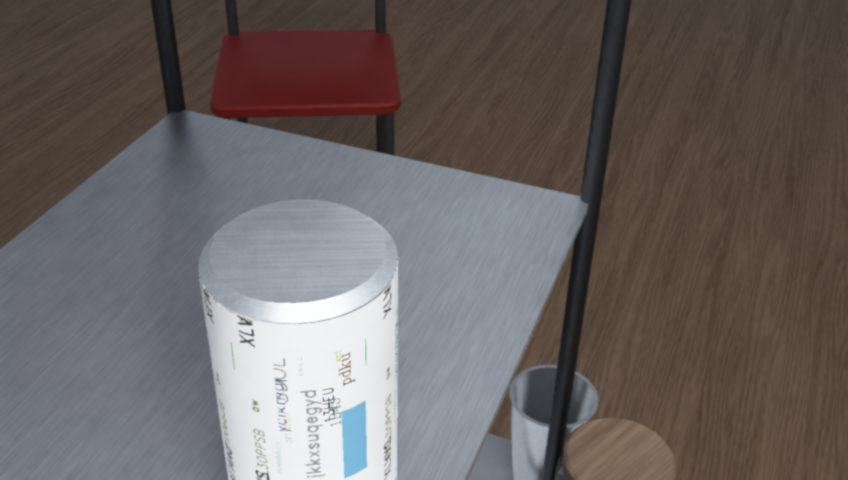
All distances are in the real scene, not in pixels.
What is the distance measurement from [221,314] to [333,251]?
4.2cm

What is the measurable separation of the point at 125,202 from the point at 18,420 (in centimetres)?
17.0

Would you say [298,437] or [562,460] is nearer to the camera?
[298,437]

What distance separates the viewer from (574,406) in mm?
775

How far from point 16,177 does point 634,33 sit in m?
2.240

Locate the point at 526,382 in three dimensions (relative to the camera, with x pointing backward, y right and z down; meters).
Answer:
(-0.768, 0.080, 0.112)

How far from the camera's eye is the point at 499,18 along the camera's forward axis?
379.6cm

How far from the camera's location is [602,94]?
529 millimetres

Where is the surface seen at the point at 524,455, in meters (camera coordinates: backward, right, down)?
(-0.753, 0.077, 0.165)

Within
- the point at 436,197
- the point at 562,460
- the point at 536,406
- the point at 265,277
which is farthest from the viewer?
the point at 536,406

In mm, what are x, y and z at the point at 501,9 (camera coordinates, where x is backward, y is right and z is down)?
(-3868, 305, -908)

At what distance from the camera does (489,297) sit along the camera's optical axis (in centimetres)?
49.9

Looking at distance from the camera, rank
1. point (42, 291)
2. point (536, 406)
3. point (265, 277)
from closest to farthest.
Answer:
point (265, 277) < point (42, 291) < point (536, 406)

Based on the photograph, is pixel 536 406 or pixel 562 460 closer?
pixel 562 460

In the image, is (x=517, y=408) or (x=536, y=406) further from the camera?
(x=536, y=406)

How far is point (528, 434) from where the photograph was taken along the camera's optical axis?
73.3cm

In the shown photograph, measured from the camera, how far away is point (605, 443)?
0.645 m

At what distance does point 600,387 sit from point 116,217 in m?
1.749

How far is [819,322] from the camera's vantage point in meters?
2.366

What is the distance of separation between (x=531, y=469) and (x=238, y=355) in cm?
48.5

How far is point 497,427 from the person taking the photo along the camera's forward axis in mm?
2068

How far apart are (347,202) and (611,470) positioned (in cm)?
24.3

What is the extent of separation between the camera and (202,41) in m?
3.574
